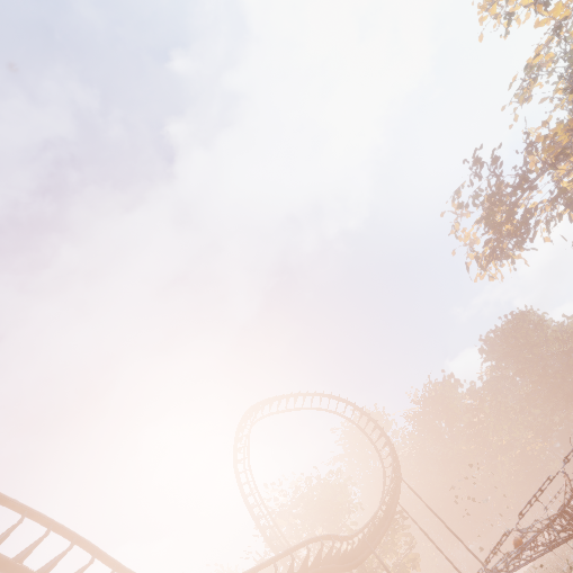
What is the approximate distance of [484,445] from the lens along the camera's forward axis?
2632 inches

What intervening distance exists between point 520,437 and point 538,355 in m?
23.4

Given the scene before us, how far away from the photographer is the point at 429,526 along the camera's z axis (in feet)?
226

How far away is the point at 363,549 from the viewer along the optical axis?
2076cm

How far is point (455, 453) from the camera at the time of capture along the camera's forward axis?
65.9 m

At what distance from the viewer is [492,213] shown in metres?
36.1

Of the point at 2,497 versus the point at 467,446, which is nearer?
the point at 2,497

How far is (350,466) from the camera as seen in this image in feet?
251

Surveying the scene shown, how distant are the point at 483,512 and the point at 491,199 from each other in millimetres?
54800

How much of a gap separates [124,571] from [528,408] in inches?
3516

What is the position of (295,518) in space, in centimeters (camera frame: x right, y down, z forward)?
(87, 2062, 3115)

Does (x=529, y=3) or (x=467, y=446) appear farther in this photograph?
(x=467, y=446)

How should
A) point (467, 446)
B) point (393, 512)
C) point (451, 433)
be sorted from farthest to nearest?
point (451, 433), point (467, 446), point (393, 512)

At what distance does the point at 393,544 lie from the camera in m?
31.8

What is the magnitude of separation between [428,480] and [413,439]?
9397 mm

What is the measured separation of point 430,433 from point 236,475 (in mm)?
57717

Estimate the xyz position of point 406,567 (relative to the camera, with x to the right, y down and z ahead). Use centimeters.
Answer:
(1110, 2587, 3178)

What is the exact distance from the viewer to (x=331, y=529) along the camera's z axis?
1336 inches

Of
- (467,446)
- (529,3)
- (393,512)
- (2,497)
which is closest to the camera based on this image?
(2,497)

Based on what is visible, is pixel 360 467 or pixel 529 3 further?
pixel 360 467

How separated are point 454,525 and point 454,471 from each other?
8.72 meters

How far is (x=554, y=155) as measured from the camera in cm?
3155

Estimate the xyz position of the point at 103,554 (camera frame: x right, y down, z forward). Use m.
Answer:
(-6.32, 9.31, 12.33)
